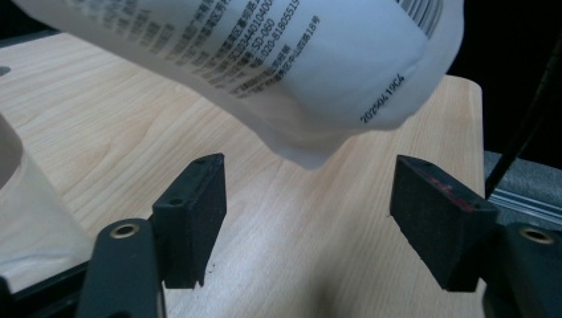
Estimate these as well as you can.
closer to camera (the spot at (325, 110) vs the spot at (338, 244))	the spot at (325, 110)
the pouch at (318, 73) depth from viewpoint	84 millimeters
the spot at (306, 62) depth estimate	82 millimeters
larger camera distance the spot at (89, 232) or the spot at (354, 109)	the spot at (89, 232)
